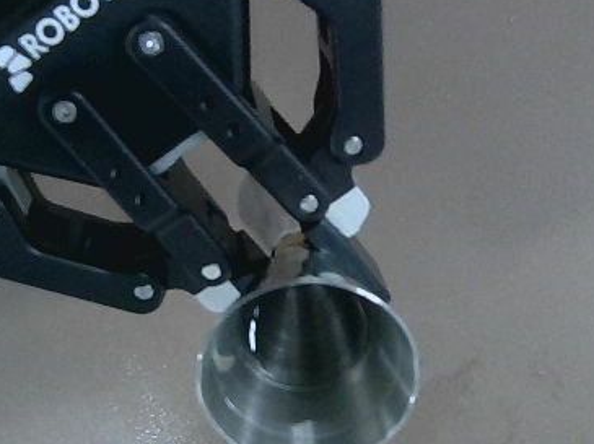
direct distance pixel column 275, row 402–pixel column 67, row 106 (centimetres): 8.3
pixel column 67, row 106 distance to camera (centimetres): 15.7
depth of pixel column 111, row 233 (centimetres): 19.3
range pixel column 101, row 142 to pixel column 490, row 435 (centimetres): 24.7
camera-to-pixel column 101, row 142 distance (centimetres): 16.3
